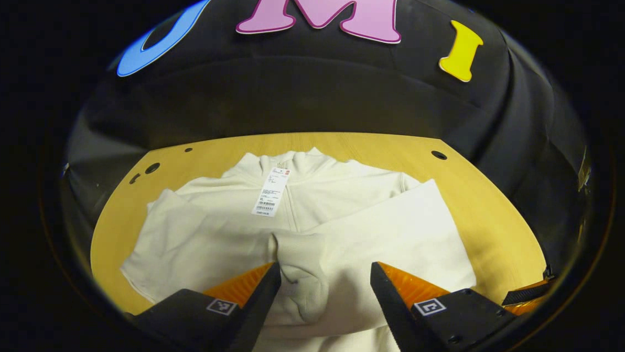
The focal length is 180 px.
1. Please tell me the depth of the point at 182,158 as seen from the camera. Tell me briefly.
Looks like 389 mm.
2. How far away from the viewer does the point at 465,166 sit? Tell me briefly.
Close to 369 mm.
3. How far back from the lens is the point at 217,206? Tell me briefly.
Estimated at 230 mm.
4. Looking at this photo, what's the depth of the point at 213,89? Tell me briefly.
Maybe 323 mm.
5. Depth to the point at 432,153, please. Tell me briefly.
Close to 412 mm.
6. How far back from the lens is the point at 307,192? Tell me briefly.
Close to 261 mm.
